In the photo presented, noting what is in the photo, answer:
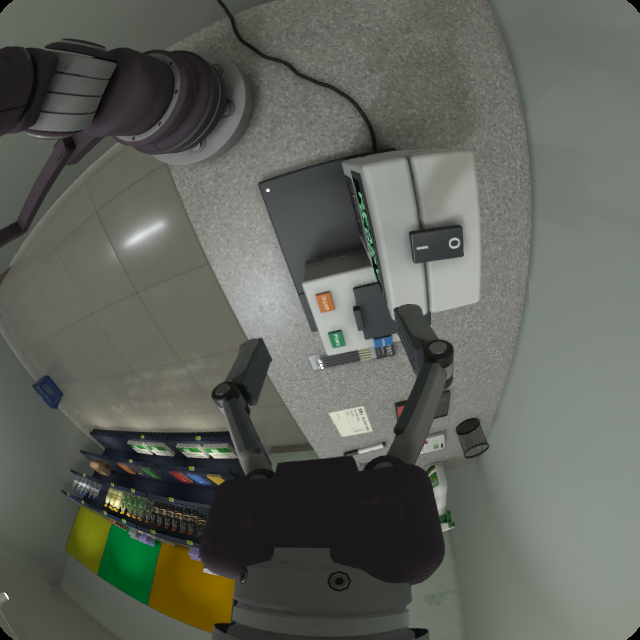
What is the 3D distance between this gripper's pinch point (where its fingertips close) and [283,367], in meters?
0.44

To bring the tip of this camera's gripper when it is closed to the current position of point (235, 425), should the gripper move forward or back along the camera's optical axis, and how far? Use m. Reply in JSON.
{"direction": "back", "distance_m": 0.043}

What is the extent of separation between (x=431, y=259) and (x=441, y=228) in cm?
2.2

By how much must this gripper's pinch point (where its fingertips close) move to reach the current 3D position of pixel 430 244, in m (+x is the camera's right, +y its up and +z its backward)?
(0.066, 0.060, -0.028)

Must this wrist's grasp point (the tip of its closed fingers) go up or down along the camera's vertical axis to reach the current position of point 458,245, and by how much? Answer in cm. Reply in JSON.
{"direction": "up", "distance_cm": 6.0}

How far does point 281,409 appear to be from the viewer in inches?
79.93

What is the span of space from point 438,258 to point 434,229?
2.0 cm

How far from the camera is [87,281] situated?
138.9 centimetres

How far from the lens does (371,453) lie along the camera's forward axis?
77.1 cm

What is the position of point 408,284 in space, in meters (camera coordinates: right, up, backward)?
(0.062, 0.025, -0.181)

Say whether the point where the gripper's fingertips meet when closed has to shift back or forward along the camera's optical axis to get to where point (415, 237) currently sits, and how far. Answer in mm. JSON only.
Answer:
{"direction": "forward", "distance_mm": 27}

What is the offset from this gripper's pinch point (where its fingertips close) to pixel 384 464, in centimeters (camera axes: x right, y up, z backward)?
(1.1, -2.4, 7.1)

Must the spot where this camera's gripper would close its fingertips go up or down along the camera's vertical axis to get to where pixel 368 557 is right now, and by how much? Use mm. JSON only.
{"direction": "down", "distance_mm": 30}

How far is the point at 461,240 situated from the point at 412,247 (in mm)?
34

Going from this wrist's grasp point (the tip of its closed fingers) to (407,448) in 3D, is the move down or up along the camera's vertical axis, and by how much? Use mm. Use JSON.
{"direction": "down", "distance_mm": 24}

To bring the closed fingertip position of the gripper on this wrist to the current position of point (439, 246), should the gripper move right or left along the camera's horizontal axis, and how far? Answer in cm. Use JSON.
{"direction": "right", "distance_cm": 7.2}

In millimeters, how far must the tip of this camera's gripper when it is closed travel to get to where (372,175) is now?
102

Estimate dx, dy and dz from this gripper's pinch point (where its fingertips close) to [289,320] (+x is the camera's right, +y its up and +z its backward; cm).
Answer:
(-6.0, 1.1, -35.7)

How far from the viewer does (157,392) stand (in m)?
2.01

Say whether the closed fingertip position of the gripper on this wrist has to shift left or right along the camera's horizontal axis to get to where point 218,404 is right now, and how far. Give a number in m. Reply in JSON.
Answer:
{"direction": "left", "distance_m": 0.047}
